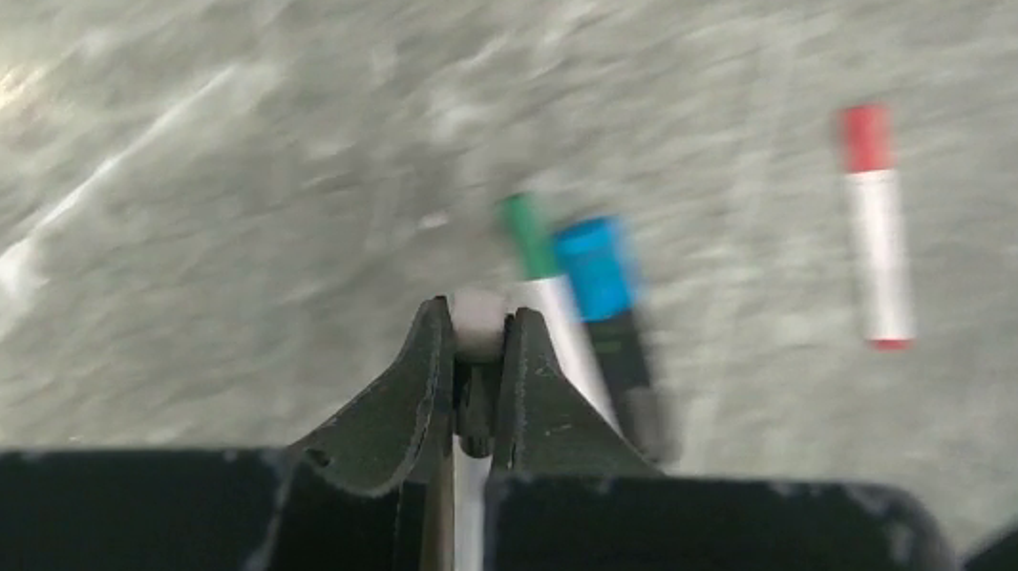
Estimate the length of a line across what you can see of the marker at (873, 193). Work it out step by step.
Physical size ~ 12.1 cm
Edge pixels: (863, 105), (892, 348)
Size in the image = sqrt((892 - 863)**2 + (348 - 105)**2) = 245 px
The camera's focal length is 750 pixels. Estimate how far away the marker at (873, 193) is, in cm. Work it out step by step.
Distance from the camera = focal length * physical size / size in the image = 750 * 12.1 / 245 = 37.0 cm
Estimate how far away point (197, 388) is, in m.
0.224
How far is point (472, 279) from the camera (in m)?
0.265
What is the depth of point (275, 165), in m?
0.230
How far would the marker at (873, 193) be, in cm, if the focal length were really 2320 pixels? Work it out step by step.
Distance from the camera = focal length * physical size / size in the image = 2320 * 12.1 / 245 = 114.6 cm
